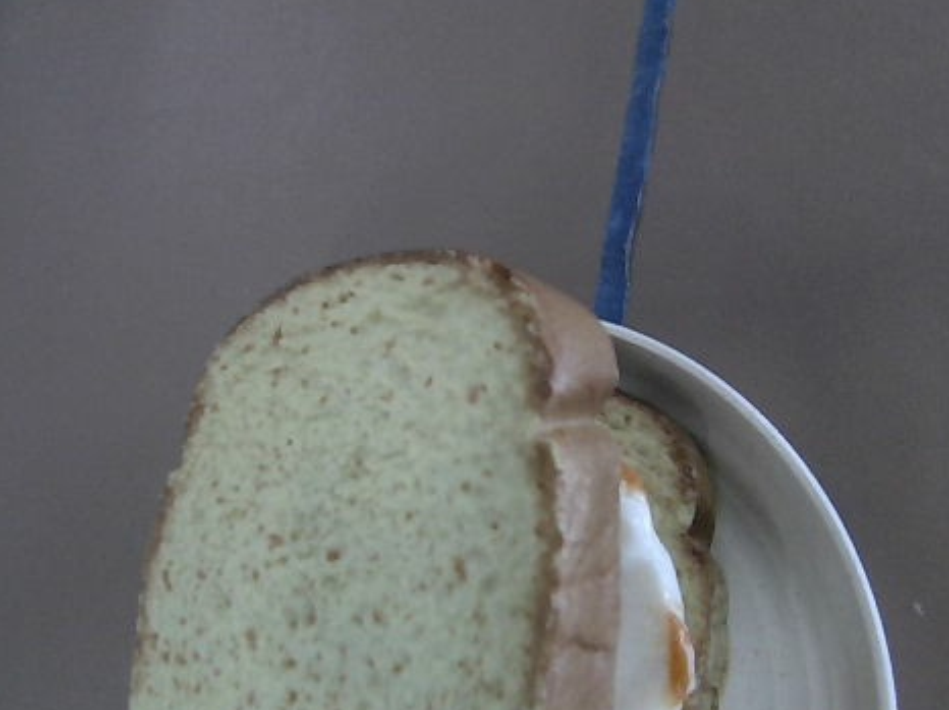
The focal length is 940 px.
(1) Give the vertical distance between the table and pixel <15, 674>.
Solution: About 0.0 cm
